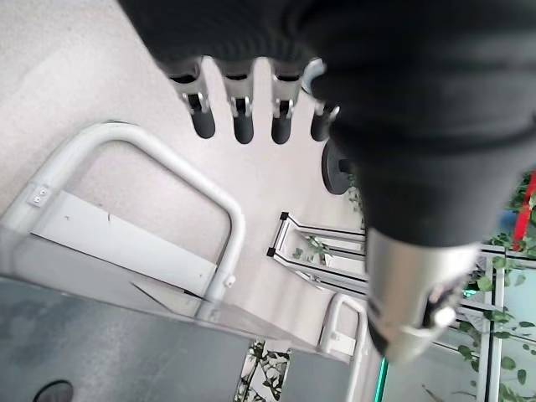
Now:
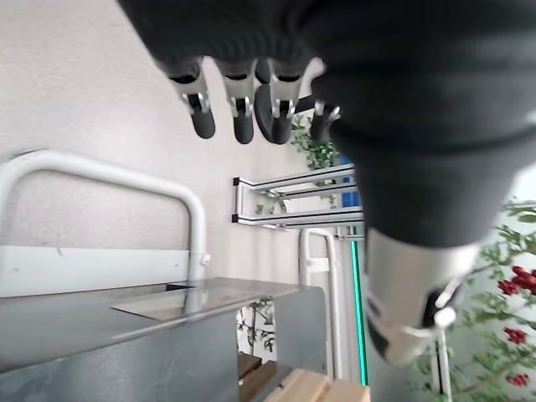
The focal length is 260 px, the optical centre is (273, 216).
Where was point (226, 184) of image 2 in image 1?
[274, 216]
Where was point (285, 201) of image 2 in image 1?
[326, 255]
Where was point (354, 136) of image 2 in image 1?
on the gripper
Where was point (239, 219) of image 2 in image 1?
[275, 254]
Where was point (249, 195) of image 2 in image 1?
[293, 235]
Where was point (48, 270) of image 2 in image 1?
[90, 230]
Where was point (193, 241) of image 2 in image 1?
[225, 258]
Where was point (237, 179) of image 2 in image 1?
[286, 214]
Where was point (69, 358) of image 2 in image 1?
[72, 299]
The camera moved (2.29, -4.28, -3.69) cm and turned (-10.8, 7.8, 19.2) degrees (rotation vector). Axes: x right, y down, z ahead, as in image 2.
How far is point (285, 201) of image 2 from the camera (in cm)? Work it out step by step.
Same point in image 1: (326, 255)
Lens distortion: small
Corrected for the turn = (326, 255) rotated by (10.8, -7.8, -19.2) degrees = (292, 193)
Disparity in y = 193 − 201 = -8 px, too small to triangulate
Depth ≈ 135.5 cm
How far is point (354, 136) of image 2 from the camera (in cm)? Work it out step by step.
Same point in image 1: it moves with the camera, so can't triangulate
Depth ≈ 6.0 cm
